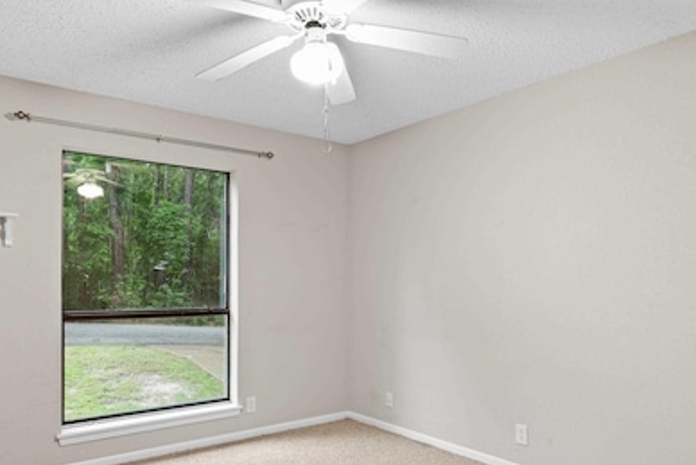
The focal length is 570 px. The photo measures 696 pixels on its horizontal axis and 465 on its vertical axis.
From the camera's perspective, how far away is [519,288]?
3534 mm

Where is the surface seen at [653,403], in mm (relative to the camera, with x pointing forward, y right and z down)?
(2840, 1537, 863)

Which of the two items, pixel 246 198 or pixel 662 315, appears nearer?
pixel 662 315

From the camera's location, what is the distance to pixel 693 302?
8.96 feet

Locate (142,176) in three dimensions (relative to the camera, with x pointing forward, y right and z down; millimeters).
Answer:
(3922, -1407, -370)

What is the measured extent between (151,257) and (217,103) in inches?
45.1

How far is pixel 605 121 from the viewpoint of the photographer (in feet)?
10.4

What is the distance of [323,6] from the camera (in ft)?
6.95

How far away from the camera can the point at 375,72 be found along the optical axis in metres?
3.30

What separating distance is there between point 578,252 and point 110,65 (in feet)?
9.11

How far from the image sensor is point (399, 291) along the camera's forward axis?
437cm

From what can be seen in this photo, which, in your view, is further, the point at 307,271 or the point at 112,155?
the point at 307,271

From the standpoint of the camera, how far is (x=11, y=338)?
3.23 metres

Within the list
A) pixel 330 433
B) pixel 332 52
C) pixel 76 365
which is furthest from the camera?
pixel 330 433

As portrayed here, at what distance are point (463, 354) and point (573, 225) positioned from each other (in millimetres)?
1138

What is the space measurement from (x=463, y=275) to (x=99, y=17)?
260cm

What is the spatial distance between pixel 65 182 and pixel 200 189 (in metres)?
0.91

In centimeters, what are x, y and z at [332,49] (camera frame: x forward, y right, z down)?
(234, -6, -71)

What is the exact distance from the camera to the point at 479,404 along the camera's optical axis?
12.1 ft

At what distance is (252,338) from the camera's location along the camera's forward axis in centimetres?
425

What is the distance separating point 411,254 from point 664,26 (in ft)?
6.93

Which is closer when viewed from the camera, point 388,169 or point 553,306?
point 553,306

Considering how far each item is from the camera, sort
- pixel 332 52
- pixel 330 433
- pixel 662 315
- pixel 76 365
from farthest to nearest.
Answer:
1. pixel 330 433
2. pixel 76 365
3. pixel 662 315
4. pixel 332 52
